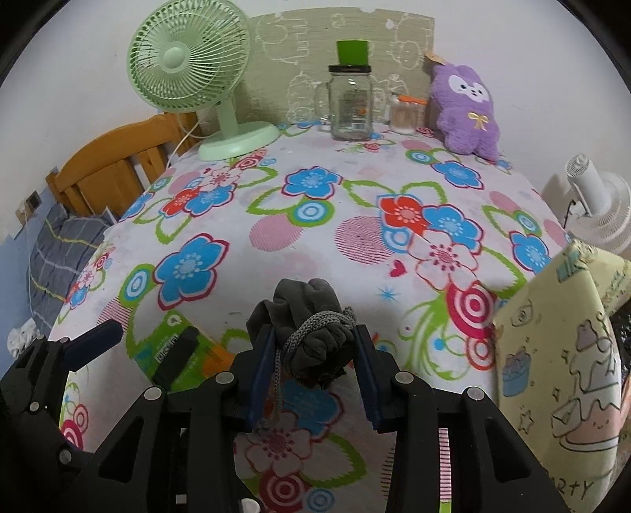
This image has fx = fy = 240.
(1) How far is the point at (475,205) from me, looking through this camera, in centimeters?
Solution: Looks like 24.7 centimeters.
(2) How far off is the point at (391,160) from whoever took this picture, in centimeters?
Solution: Depth: 32.6 centimeters.
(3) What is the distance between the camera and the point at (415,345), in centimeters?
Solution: Approximately 15.2 centimeters.
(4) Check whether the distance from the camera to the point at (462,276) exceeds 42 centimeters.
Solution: no
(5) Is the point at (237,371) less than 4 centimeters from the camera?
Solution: no
